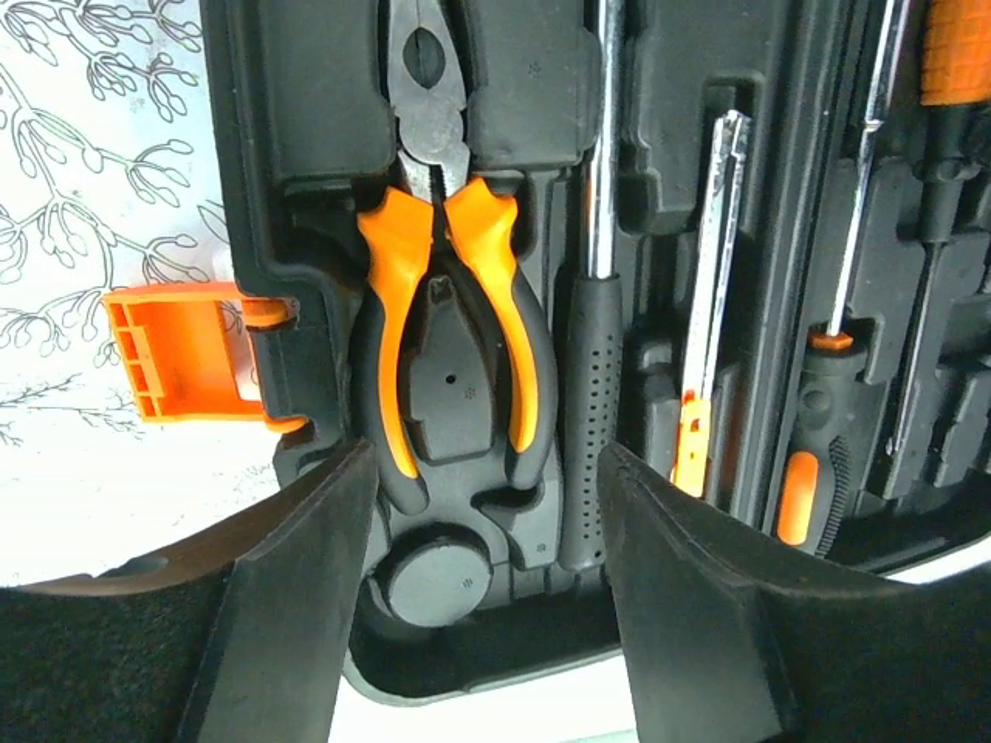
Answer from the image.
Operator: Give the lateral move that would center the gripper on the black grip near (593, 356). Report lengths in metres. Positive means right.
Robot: +0.031
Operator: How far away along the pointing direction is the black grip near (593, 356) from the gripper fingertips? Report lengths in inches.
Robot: 1.4
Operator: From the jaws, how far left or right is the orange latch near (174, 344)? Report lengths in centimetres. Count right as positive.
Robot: -8.3
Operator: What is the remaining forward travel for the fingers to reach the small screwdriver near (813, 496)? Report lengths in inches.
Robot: 1.0
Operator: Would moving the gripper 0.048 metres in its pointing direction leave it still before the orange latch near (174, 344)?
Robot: No
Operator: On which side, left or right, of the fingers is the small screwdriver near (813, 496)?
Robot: right
